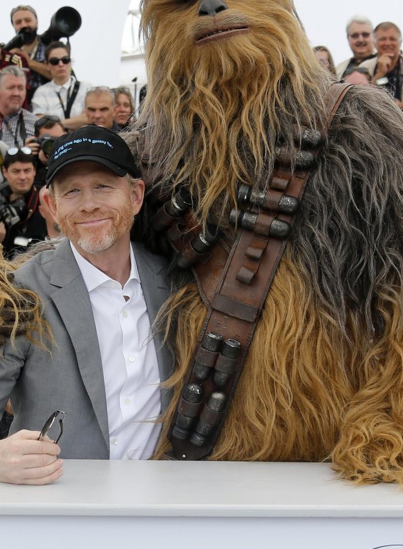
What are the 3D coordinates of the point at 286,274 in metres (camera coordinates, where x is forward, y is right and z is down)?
(1.72, 0.17, 0.00)

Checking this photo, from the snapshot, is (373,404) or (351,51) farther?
(351,51)

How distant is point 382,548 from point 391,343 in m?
0.52

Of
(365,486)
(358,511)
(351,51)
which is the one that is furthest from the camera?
(351,51)

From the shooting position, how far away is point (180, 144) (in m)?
1.79

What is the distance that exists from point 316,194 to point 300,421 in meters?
0.45

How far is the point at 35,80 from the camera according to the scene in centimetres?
520

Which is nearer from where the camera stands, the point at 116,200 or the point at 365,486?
the point at 365,486

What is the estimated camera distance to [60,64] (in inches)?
197

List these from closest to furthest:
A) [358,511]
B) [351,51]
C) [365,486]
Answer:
[358,511], [365,486], [351,51]

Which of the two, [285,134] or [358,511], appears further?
[285,134]

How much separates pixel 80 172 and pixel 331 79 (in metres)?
0.56

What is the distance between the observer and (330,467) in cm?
161

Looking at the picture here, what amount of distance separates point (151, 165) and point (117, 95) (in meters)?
3.35

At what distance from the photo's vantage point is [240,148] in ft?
5.72

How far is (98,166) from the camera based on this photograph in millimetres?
1816

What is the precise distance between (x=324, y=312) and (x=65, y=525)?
69cm

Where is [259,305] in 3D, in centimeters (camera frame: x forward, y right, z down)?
(171, 11, 6)

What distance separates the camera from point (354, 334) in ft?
5.71

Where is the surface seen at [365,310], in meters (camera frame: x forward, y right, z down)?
(1.72, 0.32, 0.07)

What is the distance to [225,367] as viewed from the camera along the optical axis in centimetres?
170

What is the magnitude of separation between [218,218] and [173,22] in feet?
1.30

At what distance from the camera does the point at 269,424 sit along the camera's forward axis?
1716 mm
